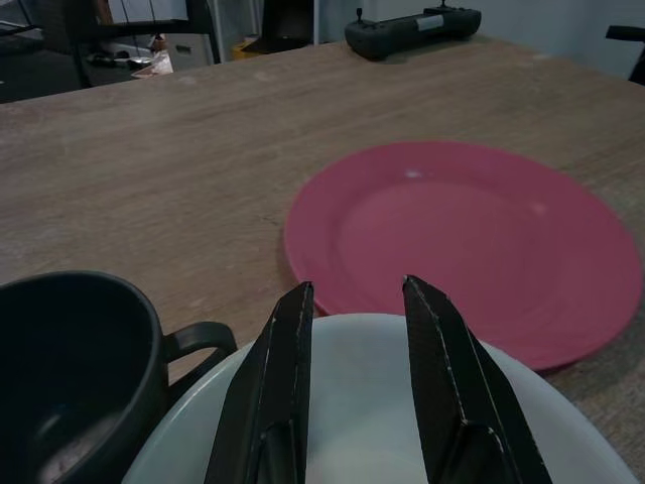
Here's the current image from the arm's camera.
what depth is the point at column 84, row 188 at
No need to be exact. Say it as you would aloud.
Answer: Thirty-four centimetres
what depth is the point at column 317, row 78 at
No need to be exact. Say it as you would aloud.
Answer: Fifty-two centimetres
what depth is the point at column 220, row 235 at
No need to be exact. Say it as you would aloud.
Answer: Twenty-eight centimetres
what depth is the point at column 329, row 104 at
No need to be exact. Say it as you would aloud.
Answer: Forty-six centimetres
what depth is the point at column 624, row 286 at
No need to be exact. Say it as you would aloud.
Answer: Twenty-two centimetres
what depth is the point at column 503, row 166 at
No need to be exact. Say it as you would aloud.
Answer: Thirty-two centimetres
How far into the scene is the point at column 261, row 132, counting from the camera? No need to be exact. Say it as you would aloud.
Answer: Forty-one centimetres
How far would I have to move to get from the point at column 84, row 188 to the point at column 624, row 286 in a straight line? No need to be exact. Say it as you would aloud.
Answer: Thirty-nine centimetres
